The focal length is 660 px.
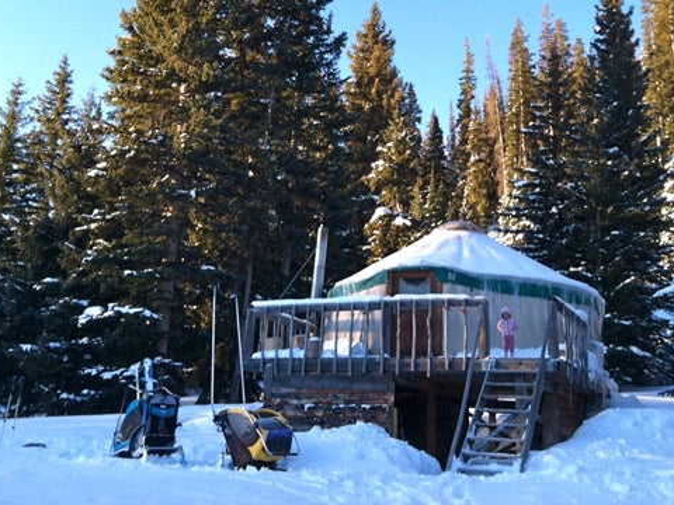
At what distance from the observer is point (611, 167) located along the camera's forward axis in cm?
2088

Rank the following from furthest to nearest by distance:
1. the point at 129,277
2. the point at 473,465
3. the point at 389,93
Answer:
the point at 389,93 → the point at 129,277 → the point at 473,465

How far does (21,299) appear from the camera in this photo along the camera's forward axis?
2111 centimetres

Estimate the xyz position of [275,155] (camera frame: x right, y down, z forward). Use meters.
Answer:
(-1.98, -3.17, 21.40)

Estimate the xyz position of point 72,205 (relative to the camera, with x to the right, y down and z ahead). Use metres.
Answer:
(-8.44, -1.50, 21.27)

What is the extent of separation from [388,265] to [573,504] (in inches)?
335

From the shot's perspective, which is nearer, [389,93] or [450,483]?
[450,483]

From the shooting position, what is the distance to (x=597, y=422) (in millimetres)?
11074

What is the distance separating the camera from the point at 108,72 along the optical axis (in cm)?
2101

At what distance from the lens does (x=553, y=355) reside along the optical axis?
9.98 metres

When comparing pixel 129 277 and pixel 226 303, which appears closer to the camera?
pixel 129 277

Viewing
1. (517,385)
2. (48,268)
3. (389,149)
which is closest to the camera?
(517,385)

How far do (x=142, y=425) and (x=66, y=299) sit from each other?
12.3 m

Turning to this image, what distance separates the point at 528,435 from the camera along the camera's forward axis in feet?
27.5

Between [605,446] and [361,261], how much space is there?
59.9 feet

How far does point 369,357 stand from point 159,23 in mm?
13886

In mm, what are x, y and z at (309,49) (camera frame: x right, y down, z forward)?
(-1000, -7458, 24149)

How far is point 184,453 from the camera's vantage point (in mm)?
8998

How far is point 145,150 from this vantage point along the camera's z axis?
1824cm

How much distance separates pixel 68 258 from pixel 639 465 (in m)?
16.7

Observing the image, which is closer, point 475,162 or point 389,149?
point 389,149

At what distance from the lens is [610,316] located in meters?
19.1

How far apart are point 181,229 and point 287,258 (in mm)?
5037
